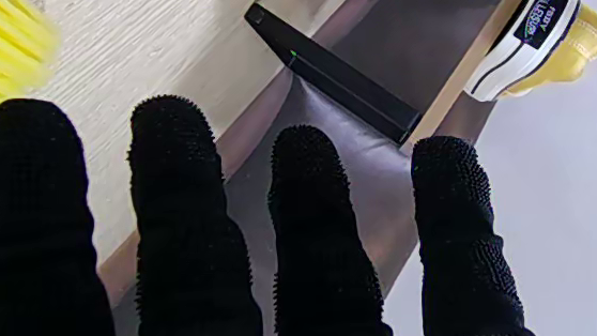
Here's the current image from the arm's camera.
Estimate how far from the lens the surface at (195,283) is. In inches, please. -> The camera is 3.8 in from the surface at (195,283).
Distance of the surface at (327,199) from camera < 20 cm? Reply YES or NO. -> YES
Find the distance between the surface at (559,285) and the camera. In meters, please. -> Approximately 0.571 m.
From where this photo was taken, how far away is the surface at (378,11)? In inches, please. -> 26.8 in.
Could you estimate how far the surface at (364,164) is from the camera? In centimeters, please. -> The surface at (364,164) sits about 60.9 cm away.
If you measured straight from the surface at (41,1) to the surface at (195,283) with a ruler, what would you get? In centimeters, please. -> Roughly 18.4 cm in a straight line.
